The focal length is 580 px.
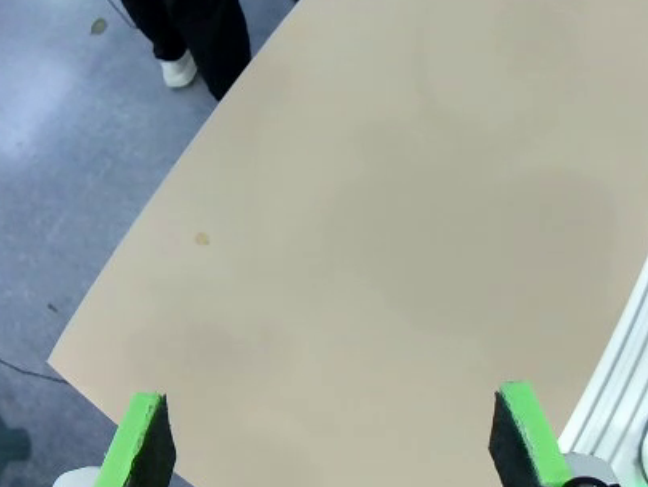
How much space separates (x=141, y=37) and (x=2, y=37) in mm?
786

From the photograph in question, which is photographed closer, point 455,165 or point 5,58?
point 455,165

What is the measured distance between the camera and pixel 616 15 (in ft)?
2.44

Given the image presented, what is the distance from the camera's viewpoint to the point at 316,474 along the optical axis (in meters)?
0.63

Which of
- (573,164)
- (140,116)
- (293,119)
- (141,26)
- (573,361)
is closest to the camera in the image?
(573,361)

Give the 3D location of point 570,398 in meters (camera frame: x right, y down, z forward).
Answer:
(0.279, 0.175, 0.602)

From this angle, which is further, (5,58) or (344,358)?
(5,58)

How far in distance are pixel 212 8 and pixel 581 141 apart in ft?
3.04

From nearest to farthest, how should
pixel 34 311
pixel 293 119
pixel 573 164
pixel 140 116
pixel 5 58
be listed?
pixel 573 164 < pixel 293 119 < pixel 34 311 < pixel 140 116 < pixel 5 58

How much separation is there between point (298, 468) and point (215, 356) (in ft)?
0.55

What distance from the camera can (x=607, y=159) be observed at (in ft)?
2.23

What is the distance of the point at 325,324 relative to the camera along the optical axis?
67.9cm

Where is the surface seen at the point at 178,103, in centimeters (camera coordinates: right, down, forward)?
(-49.6, -47.6, 189.8)

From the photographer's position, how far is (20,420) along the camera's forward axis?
165.2 centimetres

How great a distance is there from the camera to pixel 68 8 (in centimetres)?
217.7

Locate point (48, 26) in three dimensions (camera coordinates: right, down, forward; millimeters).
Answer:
(-1174, -920, 2165)

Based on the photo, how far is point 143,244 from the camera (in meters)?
0.75

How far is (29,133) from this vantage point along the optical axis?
6.536 feet

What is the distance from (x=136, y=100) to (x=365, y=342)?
1583 millimetres

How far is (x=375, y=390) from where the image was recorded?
64.6 cm

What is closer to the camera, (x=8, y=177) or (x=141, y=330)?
(x=141, y=330)

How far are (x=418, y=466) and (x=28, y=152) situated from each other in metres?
1.91

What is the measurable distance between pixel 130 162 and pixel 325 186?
1.31 metres
